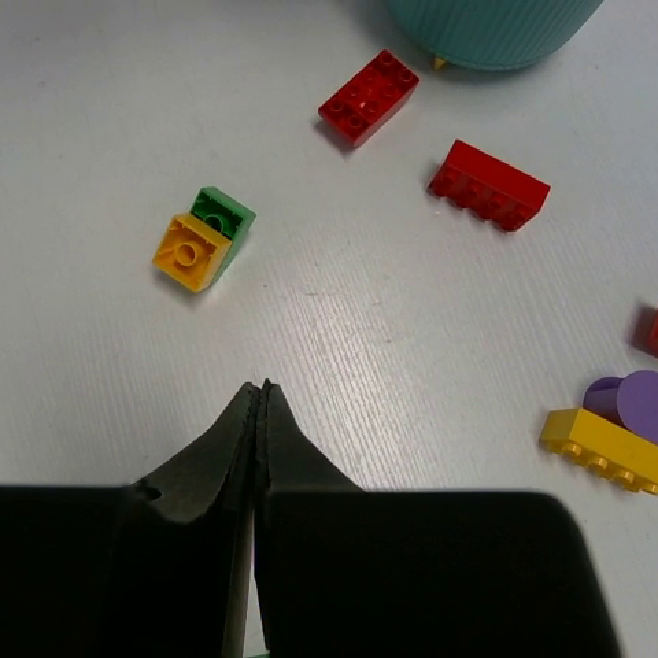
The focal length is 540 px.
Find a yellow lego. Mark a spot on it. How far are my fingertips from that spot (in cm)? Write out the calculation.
Where the fingertips would meet: at (261, 397), depth ≈ 14.9 cm
Yellow lego: at (577, 435), depth ≈ 29.1 cm
Ahead = object depth − fingertip depth = 29.1 − 14.9 = 14.2 cm
Right of the fingertips ≈ 16.6 cm
Down from the fingertips ≈ 3.7 cm
Straight-line distance = √(ahead² + right² + down²) = √(14.2² + 16.6² + 3.7²) = 22.2 cm
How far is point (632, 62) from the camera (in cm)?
37.3
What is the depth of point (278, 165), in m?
0.347
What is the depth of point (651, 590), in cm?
30.6
